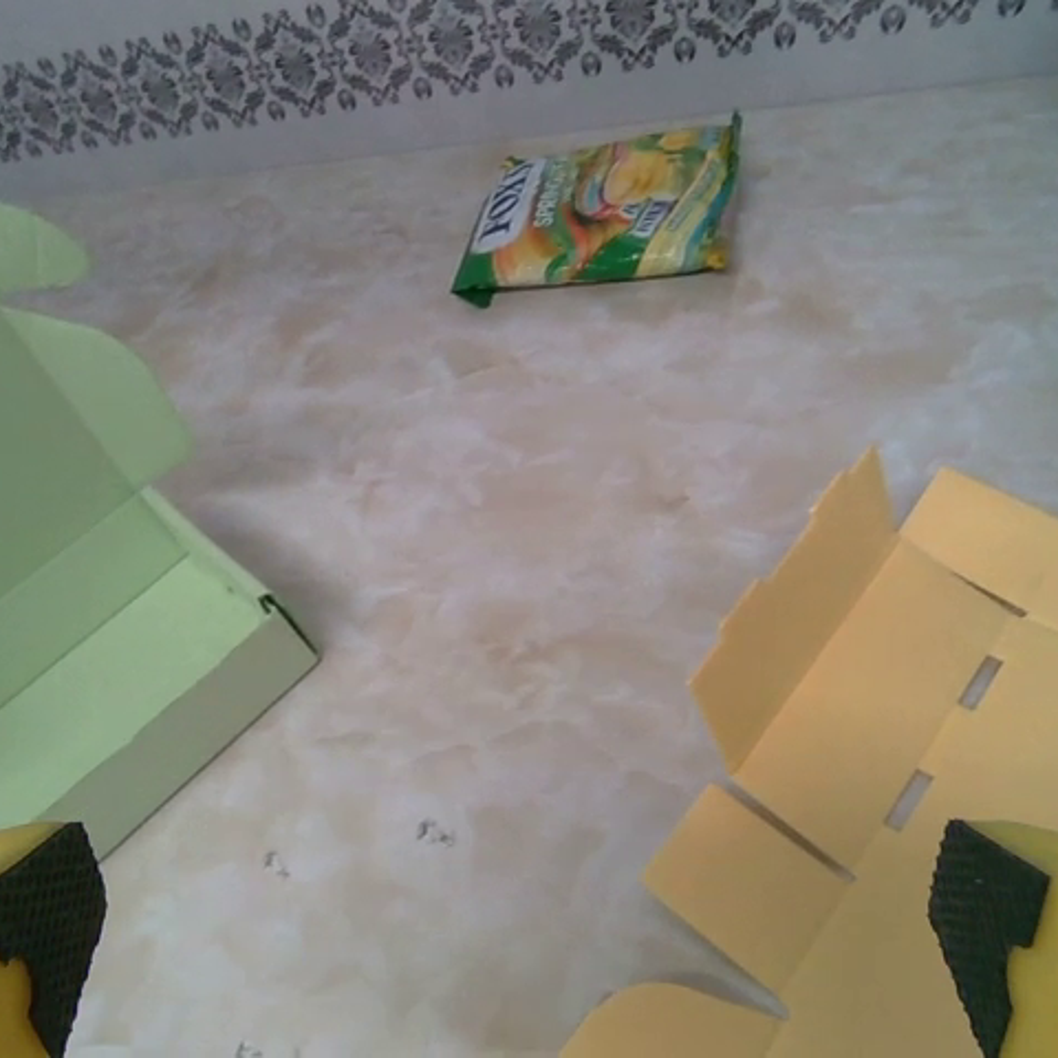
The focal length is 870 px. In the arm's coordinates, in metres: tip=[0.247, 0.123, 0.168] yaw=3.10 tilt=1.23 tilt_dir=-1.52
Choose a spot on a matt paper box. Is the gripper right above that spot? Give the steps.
Matt paper box: at (18, 519)
Going straight down, the gripper lands: below the image
Offset right in the image ≈ -0.210 m
Offset up in the image ≈ 0.188 m
Image right, in the arm's axes = (cos(yaw), sin(yaw)) = (cos(3.10), sin(3.10)) = (-0.999, 0.042)
Image up, in the arm's axes = (-sin(yaw), cos(yaw)) = (-0.042, -0.999)
Move = offset right × image right + offset up × image up = -0.210 × (-0.999, 0.042) + 0.188 × (-0.042, -0.999) = (0.202, -0.197) m
New position = tip + move = (0.247, 0.123) + (0.202, -0.197) = (0.449, -0.074) m
Distance to move = √(0.202² + (-0.197)²) = 0.282 m
Lined up (within 0.02 m)? 0.282 ≥ 0.02, so no
